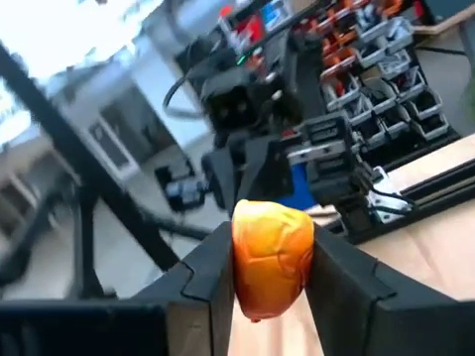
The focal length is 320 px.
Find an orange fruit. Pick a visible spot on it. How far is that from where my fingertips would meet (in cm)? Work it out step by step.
Where the fingertips would meet: at (265, 234), depth ≈ 10.9 cm
Orange fruit: at (271, 259), depth ≈ 8.8 cm
Ahead = object depth − fingertip depth = 8.8 − 10.9 = -2.1 cm
Right of the fingertips ≈ 0.0 cm
Down from the fingertips ≈ 0.3 cm
Straight-line distance = √(ahead² + right² + down²) = √((-2.1)² + 0.0² + 0.3²) = 2.1 cm
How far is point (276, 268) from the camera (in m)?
0.089
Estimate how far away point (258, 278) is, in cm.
9.0
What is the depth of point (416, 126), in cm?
201.5
